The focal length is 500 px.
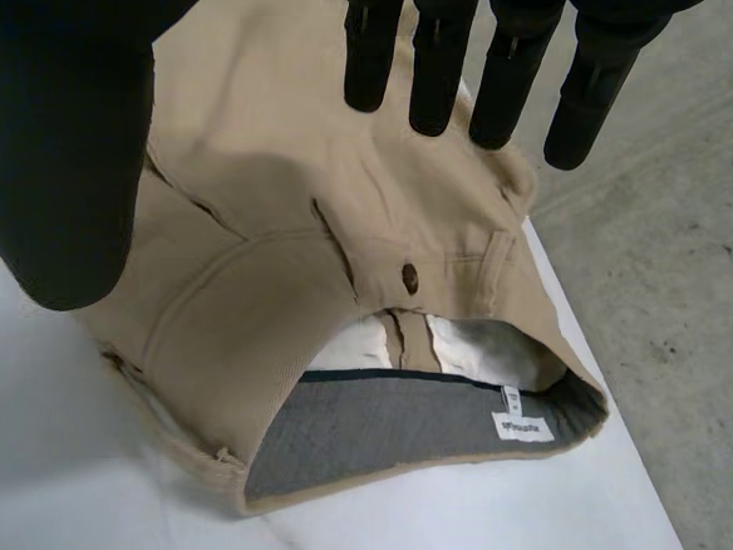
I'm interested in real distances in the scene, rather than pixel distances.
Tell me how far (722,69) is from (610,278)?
0.801 feet

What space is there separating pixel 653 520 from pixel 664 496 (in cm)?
6.1

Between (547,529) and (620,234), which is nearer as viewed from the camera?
(547,529)

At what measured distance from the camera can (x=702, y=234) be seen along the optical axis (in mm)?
523

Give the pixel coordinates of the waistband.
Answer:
(397, 417)

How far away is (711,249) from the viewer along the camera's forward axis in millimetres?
517

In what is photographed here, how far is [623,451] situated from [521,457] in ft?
0.81

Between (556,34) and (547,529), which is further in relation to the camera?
(556,34)

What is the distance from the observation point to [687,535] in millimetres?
510

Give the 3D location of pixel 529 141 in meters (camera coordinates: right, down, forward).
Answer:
(0.212, -0.175, 0.650)

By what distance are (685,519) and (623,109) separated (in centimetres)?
45.1

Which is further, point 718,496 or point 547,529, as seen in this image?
point 718,496

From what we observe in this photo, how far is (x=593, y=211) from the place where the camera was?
0.59 m

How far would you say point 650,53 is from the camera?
1.863 ft

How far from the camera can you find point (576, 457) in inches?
15.75

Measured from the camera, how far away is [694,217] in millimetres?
529

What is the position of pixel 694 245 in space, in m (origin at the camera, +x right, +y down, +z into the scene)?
(0.348, -0.031, 0.527)

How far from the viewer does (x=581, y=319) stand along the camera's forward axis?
1.935 feet
